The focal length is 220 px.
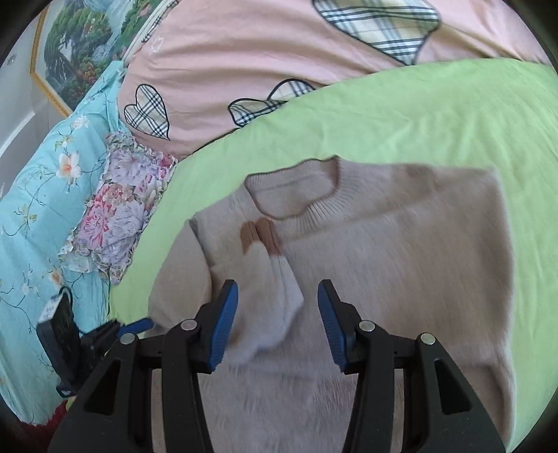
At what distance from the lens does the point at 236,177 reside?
14.57 inches

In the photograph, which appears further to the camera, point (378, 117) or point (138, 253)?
point (138, 253)

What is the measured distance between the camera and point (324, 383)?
0.453 feet

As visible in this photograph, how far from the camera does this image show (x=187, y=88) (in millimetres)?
375

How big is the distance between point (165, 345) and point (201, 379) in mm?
192

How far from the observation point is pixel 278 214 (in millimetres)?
272

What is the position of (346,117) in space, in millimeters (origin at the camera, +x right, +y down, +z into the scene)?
(108, -173, 287)

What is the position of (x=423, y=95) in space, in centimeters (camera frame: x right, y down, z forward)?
(22.1, -20.0, 21.6)

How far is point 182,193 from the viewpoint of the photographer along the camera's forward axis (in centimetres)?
46.9

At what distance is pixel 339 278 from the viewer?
0.177m

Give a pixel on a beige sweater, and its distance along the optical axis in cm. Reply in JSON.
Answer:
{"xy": [401, 237], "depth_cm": 17.1}

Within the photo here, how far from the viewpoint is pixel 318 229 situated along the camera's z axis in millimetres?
214

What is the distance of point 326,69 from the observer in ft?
0.998

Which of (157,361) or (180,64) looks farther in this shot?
(180,64)

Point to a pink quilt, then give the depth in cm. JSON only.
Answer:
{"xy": [244, 52], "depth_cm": 29.3}

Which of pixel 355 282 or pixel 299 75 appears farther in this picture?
pixel 299 75

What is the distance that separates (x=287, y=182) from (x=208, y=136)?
0.326m

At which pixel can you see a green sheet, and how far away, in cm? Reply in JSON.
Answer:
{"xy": [401, 114], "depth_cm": 23.2}

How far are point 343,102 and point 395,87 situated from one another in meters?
0.096

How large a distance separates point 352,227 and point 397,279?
6.8 centimetres
